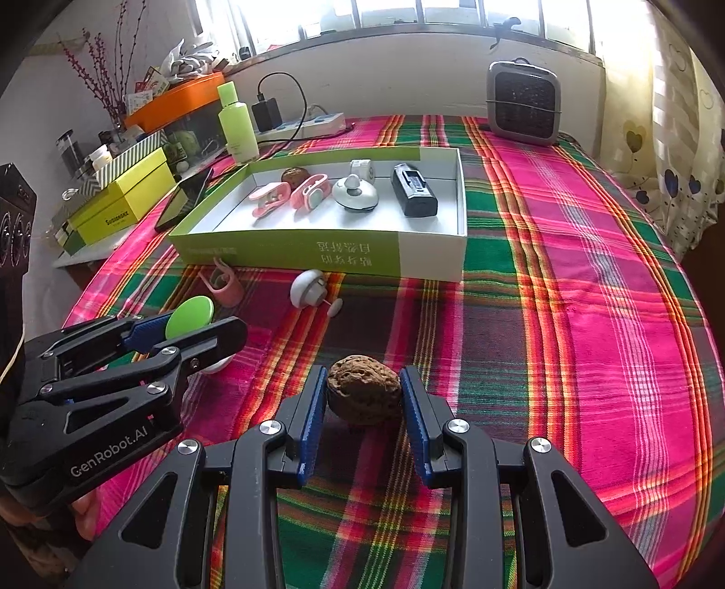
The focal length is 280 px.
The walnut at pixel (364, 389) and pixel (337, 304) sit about 6.6 centimetres from each other.
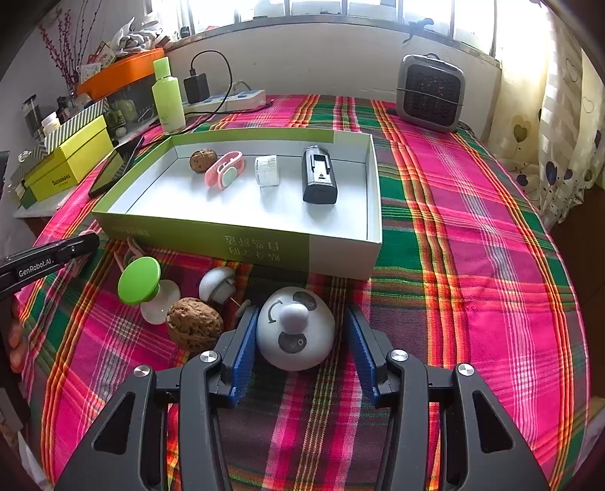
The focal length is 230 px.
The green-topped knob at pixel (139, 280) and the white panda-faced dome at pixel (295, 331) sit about 9.3 centimetres from each other.
